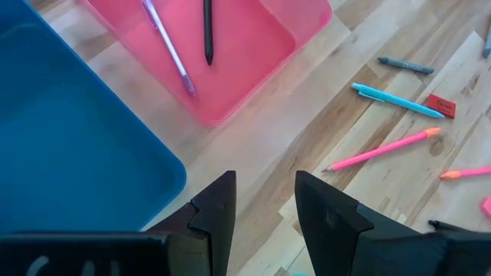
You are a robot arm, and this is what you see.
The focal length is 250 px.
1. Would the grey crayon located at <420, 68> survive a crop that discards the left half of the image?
yes
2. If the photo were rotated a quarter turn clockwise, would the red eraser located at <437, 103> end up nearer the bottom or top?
bottom
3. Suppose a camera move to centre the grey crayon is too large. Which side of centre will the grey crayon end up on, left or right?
left
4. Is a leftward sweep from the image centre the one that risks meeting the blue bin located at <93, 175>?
yes
